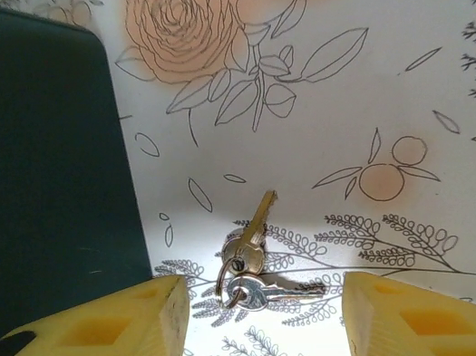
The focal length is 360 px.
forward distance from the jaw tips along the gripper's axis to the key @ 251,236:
20 millimetres
